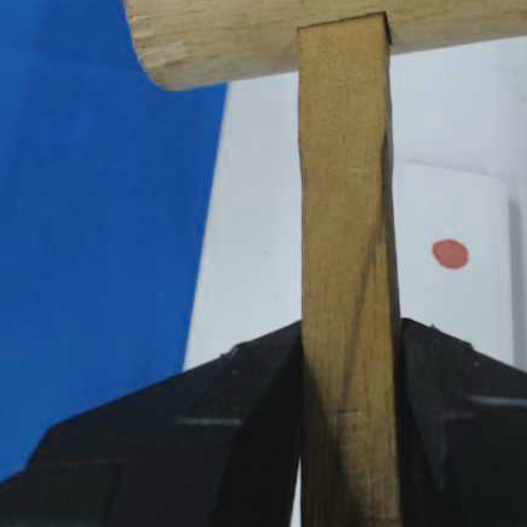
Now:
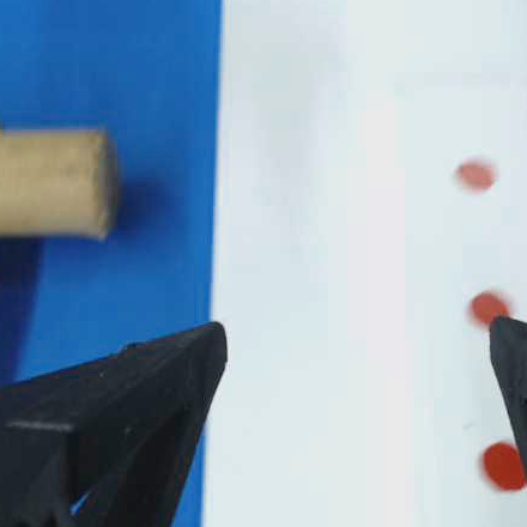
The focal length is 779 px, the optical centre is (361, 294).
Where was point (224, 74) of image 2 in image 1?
[226, 126]
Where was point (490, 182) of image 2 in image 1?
[461, 263]
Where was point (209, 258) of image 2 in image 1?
[189, 298]
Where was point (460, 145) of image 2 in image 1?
[438, 225]
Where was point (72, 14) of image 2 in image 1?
[87, 47]
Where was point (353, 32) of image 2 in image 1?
hidden
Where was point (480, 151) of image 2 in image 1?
[456, 235]
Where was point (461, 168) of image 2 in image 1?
[438, 246]
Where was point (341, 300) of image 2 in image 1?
hidden
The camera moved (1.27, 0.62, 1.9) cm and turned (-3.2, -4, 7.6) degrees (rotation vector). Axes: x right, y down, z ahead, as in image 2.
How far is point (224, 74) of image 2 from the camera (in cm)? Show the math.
In image 1: (226, 126)
Lens distortion: small
Without the rotation = (226, 126) rotated by (3.2, 4, -7.6) degrees = (256, 98)
Parallax in x = 256 - 224 = 32 px
Pixels from centre = 256 - 361 = -105 px
Depth = (focal length * move right - pixels from centre * move ahead) / parallax = (779 * 1.27 - (-105) * 1.9) / 32 = (989.33 - (-199.5)) / 32 = 1188.83 / 32 = 37.2 cm
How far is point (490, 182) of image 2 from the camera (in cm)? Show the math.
In image 1: (461, 263)
Lens distortion: small
Without the rotation = (461, 263) rotated by (3.2, 4, -7.6) degrees = (509, 202)
Parallax in y = 202 - 182 = 20 px
Pixels from centre = 202 - 294 = -92 px
Depth = (focal length * move down - pixels from centre * move ahead) / parallax = (779 * 0.62 - (-92) * 1.9) / 20 = (482.98 - (-174.8)) / 20 = 657.78 / 20 = 32.9 cm
